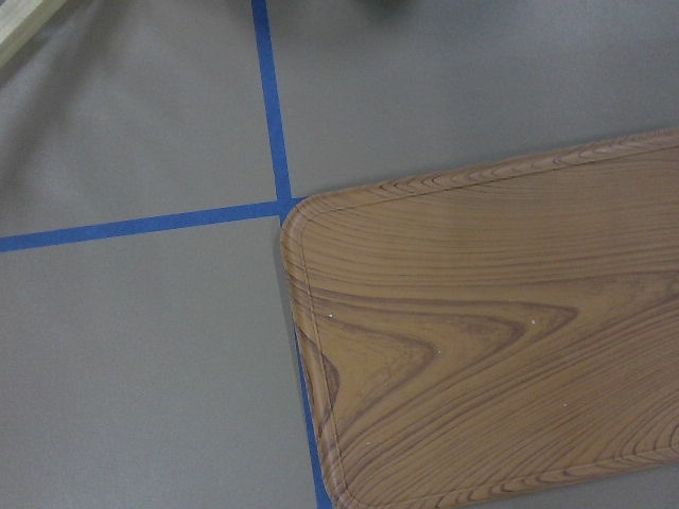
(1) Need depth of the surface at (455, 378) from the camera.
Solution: Around 0.320 meters.
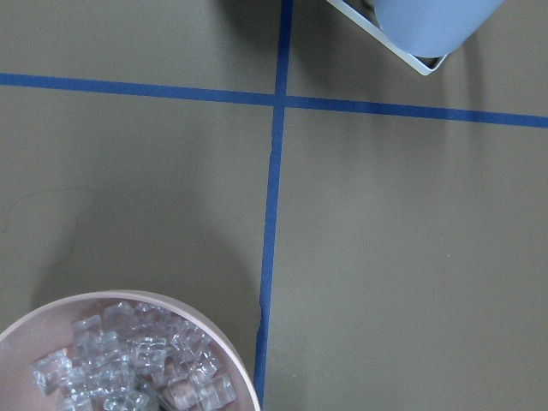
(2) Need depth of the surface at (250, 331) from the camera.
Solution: Around 0.354 meters.
